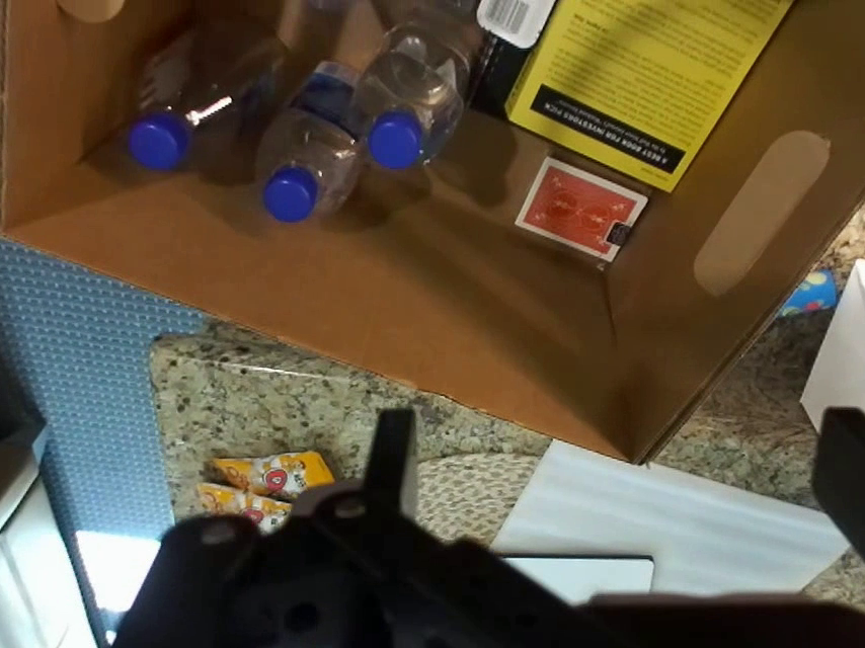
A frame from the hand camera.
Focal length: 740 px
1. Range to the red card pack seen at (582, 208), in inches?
About 23.9in
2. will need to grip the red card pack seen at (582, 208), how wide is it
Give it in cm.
About 6.3cm
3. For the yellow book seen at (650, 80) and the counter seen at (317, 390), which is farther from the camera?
The counter
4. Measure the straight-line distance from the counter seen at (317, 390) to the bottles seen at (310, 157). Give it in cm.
About 22.0cm
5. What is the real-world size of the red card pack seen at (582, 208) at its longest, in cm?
About 9.0cm
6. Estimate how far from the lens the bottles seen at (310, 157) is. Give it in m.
About 0.466m
